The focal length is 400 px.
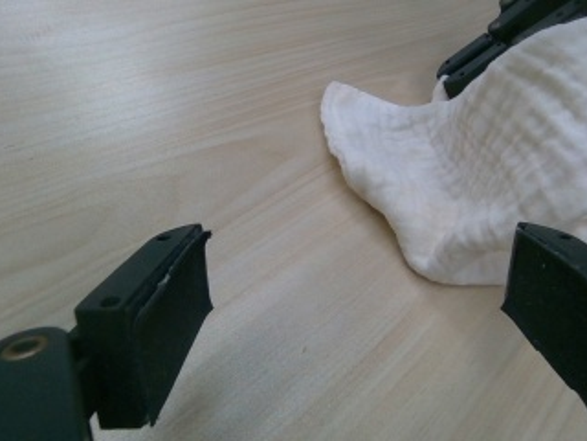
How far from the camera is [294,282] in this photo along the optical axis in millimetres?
160

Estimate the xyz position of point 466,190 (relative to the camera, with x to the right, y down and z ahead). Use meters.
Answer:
(0.083, -0.014, 0.185)

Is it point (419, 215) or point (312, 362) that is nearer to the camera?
point (312, 362)

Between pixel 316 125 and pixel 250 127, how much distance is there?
3.7 centimetres

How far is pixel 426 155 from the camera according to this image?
207 mm

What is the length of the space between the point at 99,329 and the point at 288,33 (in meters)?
0.259

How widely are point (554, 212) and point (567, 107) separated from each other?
43 millimetres

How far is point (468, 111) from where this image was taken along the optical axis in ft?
0.628

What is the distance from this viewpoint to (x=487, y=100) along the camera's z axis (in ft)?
0.595

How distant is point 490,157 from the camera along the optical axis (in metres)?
0.178

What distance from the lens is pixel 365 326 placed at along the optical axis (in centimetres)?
15.4

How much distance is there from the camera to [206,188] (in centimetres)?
18.1

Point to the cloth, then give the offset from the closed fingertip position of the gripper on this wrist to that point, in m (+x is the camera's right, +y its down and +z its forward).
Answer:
(498, 166), offset (0.075, -0.032, 0.061)

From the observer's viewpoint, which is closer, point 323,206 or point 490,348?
point 490,348

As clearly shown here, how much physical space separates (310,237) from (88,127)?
0.115 metres

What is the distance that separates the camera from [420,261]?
0.170 m

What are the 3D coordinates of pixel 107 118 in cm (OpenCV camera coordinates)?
(-8.8, -4.9, 19.5)

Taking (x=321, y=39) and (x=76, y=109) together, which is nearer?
(x=76, y=109)
